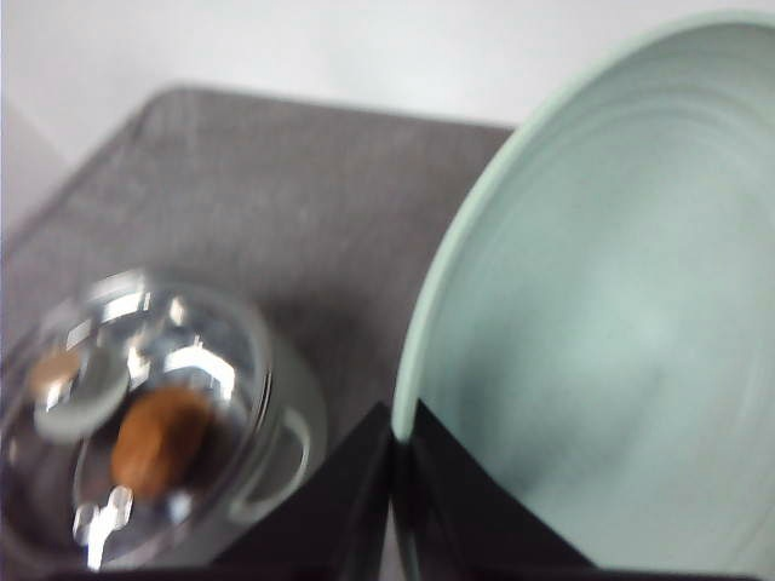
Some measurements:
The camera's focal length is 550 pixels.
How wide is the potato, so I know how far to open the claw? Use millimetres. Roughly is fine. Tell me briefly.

62 mm wide.

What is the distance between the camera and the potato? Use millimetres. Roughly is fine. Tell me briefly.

419 mm from the camera.

